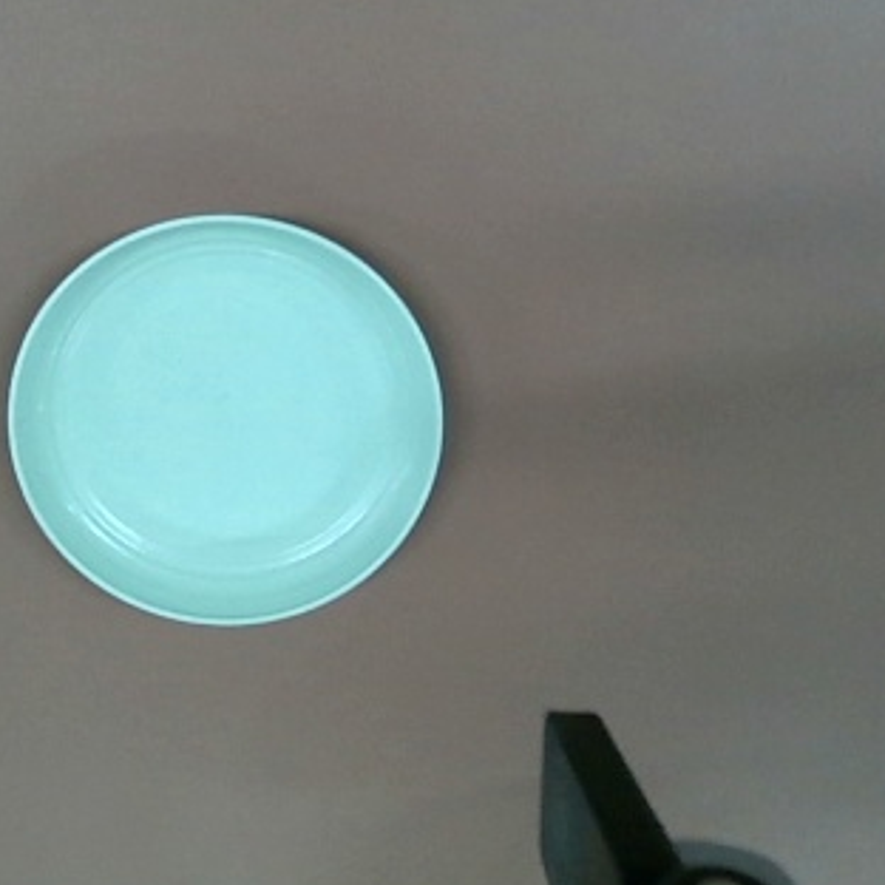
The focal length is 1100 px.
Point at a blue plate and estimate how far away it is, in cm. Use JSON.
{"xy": [222, 387], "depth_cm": 52.1}
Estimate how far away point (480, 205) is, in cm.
50.3
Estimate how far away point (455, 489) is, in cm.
53.9
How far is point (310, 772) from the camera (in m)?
0.58
